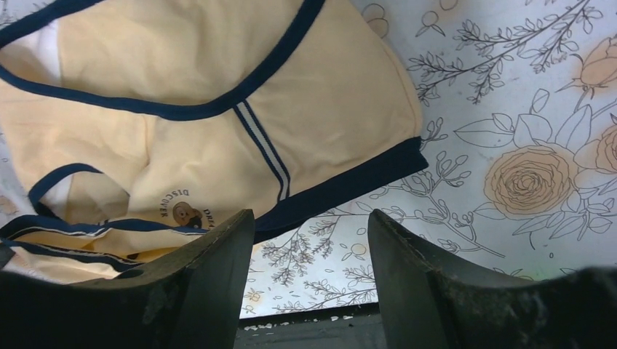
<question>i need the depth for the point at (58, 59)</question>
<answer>18.1 centimeters.</answer>
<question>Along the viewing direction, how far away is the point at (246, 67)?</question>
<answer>15.9 centimeters.</answer>
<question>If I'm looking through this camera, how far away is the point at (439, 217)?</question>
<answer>17.2 centimeters.</answer>
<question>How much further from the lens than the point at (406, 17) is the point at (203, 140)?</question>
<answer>5.0 centimeters.</answer>
